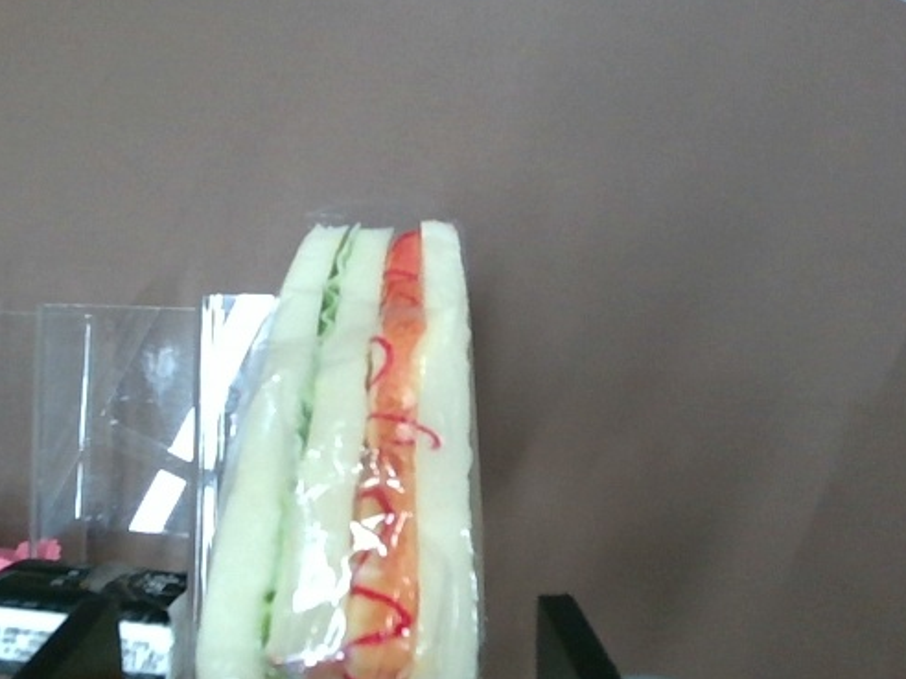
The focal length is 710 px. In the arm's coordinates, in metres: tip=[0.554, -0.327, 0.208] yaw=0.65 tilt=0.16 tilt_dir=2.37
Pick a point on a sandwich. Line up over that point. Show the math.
Sandwich: at (347, 508)
Going straight down, the gripper lands at: (335, 603)
Offset right in the picture ≈ 0.004 m
Offset up in the picture ≈ 0.022 m
Picture right, in the arm's axes = (cos(yaw), sin(yaw)) = (cos(0.65), sin(0.65)) = (0.796, 0.605)
Picture up, in the arm's axes = (-sin(yaw), cos(yaw)) = (-0.605, 0.796)
Move = offset right * picture right + offset up * picture up = 0.004 * (0.796, 0.605) + 0.022 * (-0.605, 0.796) = (-0.010, 0.020) m
Target = tip + move = (0.554, -0.327) + (-0.010, 0.020) = (0.544, -0.307) m
Length of the move = sqrt((-0.010)^2 + 0.020^2) = 0.022 m
Lined up before moving (within 0.02 m)? 0.022 >= 0.02, so no
